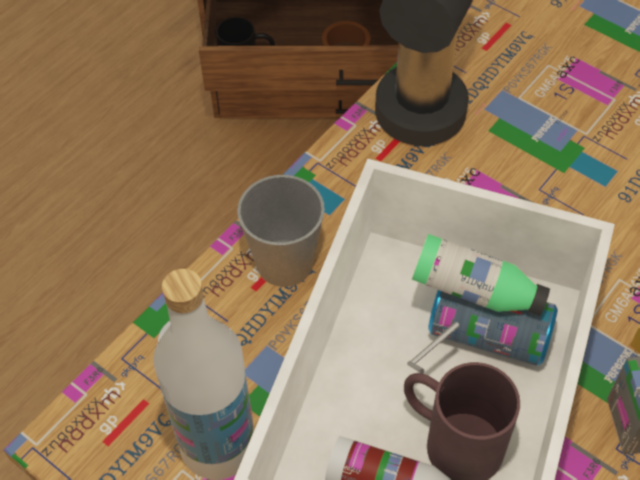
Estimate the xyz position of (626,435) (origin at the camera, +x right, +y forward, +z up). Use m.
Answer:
(0.299, 1.022, -0.191)

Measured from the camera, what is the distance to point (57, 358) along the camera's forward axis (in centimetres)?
197.7

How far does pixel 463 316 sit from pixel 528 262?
4.78 inches

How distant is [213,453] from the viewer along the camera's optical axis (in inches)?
38.39

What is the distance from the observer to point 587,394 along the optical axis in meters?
1.08

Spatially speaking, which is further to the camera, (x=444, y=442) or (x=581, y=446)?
(x=581, y=446)

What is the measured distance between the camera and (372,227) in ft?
3.87

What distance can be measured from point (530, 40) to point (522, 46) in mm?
16

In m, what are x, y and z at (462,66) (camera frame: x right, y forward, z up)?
(0.182, 1.337, 0.222)

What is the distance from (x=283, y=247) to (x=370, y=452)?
224mm

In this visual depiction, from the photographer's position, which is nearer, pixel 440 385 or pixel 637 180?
pixel 440 385

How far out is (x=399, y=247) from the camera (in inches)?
46.37

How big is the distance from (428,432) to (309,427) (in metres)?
0.12

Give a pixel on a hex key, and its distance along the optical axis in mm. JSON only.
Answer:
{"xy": [431, 346], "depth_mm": 1013}

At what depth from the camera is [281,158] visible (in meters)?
2.24

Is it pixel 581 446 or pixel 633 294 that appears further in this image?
pixel 633 294

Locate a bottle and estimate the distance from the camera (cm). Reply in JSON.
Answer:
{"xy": [478, 277], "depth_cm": 101.8}

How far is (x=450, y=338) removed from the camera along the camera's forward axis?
108.1cm

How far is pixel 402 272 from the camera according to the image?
1.16m
